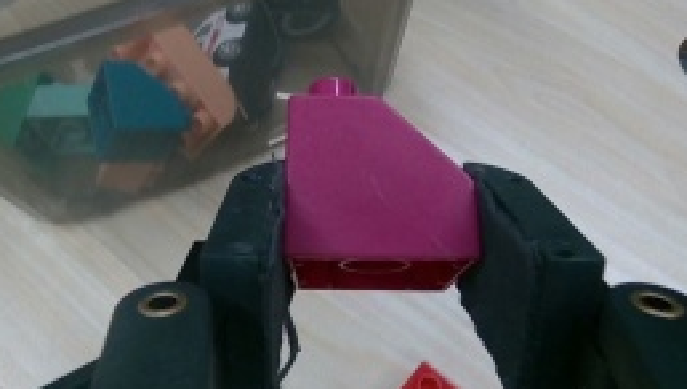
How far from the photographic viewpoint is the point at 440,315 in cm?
25.9

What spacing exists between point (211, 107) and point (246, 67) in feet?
0.084

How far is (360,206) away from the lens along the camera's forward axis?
87 mm

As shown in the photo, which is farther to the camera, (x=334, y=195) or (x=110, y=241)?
(x=110, y=241)

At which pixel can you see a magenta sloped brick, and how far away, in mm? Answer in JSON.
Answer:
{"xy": [374, 193], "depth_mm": 88}

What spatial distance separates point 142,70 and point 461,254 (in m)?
0.152

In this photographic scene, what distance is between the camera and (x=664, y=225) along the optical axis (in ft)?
0.916

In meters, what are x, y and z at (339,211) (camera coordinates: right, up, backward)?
(-0.001, -0.003, -0.087)

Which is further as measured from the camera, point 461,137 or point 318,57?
point 461,137

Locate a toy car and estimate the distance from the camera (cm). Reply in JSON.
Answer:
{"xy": [235, 35], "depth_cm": 20.5}

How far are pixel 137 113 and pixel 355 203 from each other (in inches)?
6.26

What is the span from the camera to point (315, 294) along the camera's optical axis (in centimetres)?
26.2

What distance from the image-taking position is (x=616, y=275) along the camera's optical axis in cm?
26.8

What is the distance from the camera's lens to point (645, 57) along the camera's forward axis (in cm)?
32.7

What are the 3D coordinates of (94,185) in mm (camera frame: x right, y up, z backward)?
(-111, 4, -254)

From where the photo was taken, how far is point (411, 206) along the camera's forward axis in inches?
3.46

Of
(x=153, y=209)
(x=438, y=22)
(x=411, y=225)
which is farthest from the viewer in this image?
(x=438, y=22)

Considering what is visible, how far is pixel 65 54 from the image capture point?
0.541 ft

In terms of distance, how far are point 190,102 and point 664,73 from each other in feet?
0.846

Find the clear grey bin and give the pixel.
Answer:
(30, 51)
